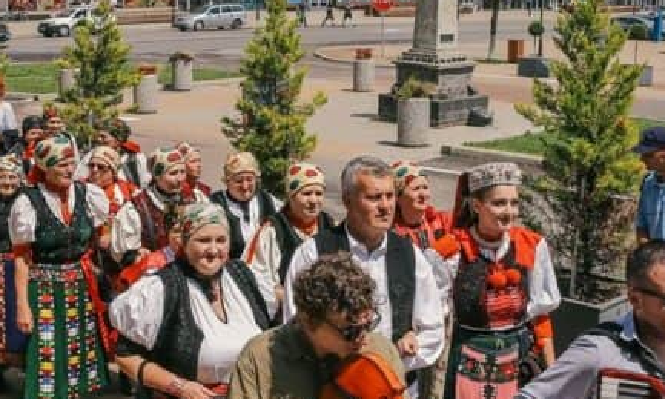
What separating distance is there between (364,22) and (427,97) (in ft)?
158

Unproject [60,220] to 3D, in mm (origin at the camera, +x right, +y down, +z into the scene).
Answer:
(-1673, 127, 6036)

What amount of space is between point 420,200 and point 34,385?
2.58m

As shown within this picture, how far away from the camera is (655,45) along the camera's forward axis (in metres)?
48.8

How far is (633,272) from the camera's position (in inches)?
134

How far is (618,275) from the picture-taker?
879cm

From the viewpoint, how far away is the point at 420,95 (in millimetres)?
20411

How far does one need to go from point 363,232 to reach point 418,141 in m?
14.6

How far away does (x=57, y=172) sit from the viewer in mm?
6049

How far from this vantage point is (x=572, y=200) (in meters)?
8.59

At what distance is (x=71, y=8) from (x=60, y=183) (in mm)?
56632

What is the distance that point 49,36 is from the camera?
50.0 m

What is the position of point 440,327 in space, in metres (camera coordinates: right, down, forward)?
(0.47, 0.56, 4.47)

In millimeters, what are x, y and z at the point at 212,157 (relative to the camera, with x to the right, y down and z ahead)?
(-2170, -767, 17821)

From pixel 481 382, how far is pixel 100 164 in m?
3.43

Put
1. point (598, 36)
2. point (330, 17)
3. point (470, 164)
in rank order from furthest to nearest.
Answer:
point (330, 17) > point (470, 164) > point (598, 36)

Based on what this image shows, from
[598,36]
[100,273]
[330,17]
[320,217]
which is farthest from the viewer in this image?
[330,17]

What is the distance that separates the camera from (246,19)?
6348 cm

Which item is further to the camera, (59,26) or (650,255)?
(59,26)

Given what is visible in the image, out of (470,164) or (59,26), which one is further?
(59,26)

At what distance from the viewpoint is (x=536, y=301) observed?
16.4 feet

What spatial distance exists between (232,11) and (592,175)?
4945 centimetres

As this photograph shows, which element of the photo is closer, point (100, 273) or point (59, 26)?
point (100, 273)
